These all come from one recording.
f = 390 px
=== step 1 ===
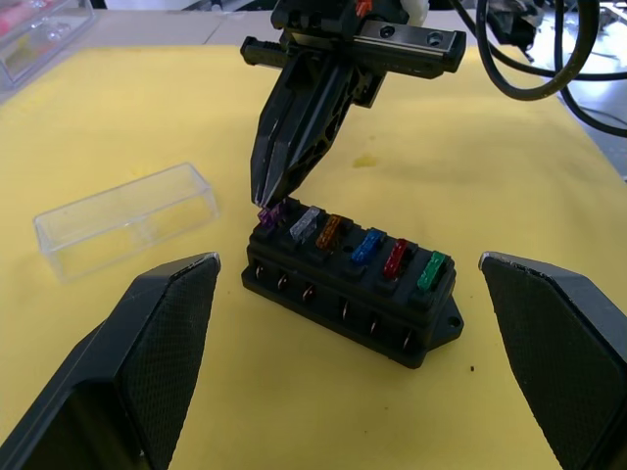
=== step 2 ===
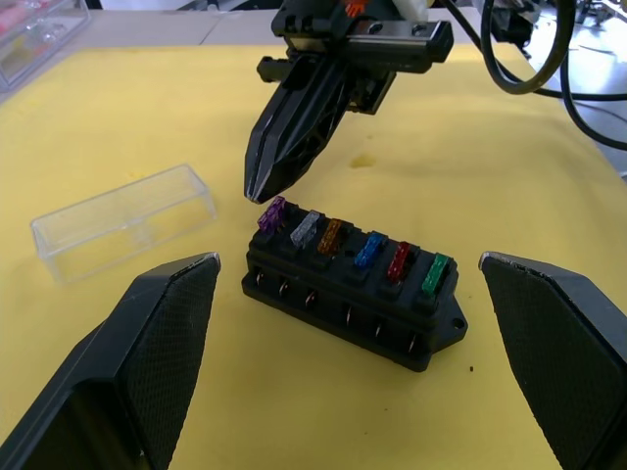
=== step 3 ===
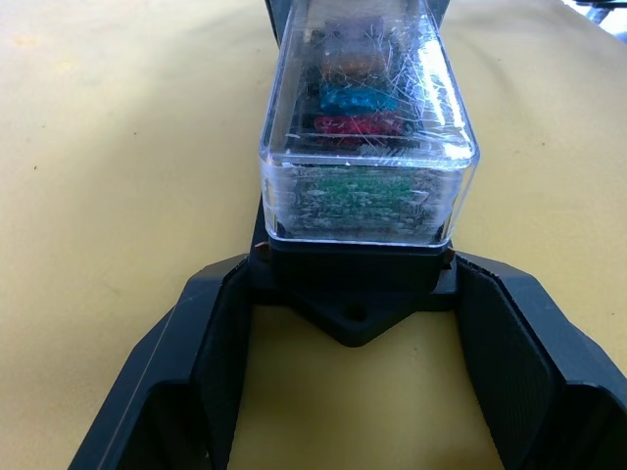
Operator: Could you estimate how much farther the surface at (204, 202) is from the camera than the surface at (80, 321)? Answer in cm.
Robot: 2.7 cm
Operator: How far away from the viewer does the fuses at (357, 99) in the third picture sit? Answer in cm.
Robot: 7.6 cm
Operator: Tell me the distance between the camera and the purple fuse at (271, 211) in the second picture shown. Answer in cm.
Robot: 18.0 cm
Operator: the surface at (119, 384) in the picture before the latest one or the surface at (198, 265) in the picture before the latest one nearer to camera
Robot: the surface at (119, 384) in the picture before the latest one
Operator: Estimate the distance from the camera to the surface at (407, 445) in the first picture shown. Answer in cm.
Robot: 13.3 cm
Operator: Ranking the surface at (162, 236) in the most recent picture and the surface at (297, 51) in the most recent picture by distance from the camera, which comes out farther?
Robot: the surface at (162, 236) in the most recent picture
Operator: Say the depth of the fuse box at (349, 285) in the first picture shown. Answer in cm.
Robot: 15.5 cm
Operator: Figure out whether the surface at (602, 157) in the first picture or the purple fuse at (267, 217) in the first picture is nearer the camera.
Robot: the purple fuse at (267, 217) in the first picture
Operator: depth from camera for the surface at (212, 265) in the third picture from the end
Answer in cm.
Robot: 9.9 cm
